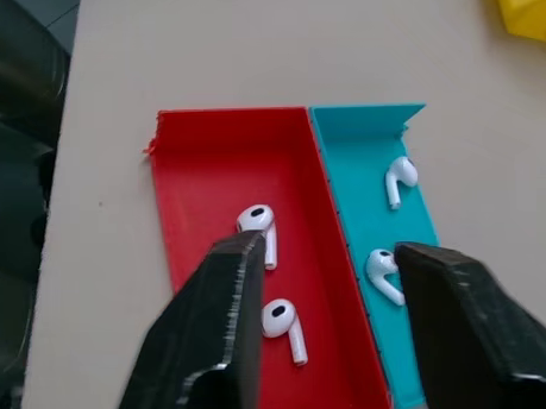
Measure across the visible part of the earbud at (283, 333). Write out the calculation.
Actual size ≈ 1.5 cm
Edges: (268, 337), (301, 329)
Apparent size = √((301 - 268)² + (337 - 329)²) = 34 px
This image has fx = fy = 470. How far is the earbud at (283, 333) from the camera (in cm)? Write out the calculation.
Depth = focal length × actual size / apparent size = 470 × 1.5 / 34 = 20.7 cm
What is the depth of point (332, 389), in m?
0.204
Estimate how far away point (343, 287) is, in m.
0.207
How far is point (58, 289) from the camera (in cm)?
19.0
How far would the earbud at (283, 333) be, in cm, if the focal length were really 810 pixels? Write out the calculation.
Depth = focal length × actual size / apparent size = 810 × 1.5 / 34 = 35.7 cm
